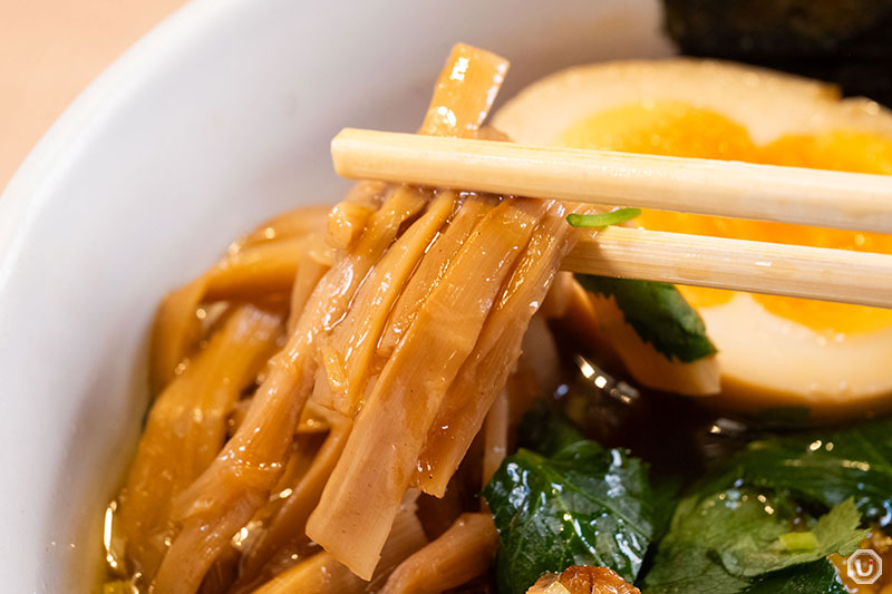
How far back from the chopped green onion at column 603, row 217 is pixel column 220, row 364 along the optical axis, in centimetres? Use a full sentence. From the camera, pixel column 220, row 364 is more distant than the chopped green onion at column 603, row 217 by 2.7 cm.
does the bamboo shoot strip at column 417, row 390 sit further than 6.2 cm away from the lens yes
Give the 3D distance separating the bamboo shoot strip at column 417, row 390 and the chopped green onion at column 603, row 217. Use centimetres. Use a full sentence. The segment joining the bamboo shoot strip at column 417, row 390 and the chopped green onion at column 603, row 217 has a length of 3.4 cm.
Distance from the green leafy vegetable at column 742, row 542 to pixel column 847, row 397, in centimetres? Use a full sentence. Taking depth into account, pixel column 847, row 397 and the green leafy vegetable at column 742, row 542 are 3.7 cm apart.
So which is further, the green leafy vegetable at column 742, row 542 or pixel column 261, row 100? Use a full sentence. Of the green leafy vegetable at column 742, row 542 and pixel column 261, row 100, the one with the larger depth is pixel column 261, row 100.
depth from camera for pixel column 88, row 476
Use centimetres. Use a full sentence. The range from the camera to pixel column 88, row 476 is 16.8 cm.
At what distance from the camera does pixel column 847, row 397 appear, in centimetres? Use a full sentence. Seen from the camera, pixel column 847, row 397 lies at a depth of 18.8 cm.
